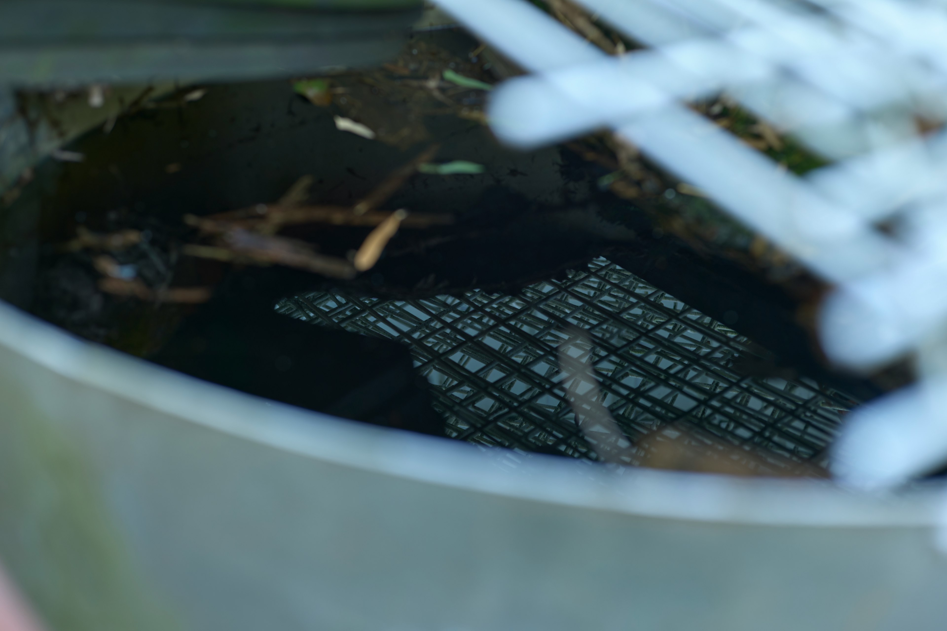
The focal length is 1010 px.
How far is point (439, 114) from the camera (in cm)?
59.4
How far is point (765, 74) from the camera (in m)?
0.474
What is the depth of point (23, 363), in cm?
29.4
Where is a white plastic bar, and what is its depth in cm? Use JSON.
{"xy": [761, 194], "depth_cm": 45.5}
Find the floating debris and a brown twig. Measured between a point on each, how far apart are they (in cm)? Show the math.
Floating debris: pixel (452, 168), depth ~ 54.8 cm
Brown twig: pixel (313, 218), depth ~ 50.1 cm
Offset across the image ~ 7.5 cm
Depth offset = 54.8 - 50.1 = 4.7 cm
Distance = sqrt(offset across the image**2 + depth offset**2) = sqrt(7.5**2 + 4.7**2) = 8.9 cm
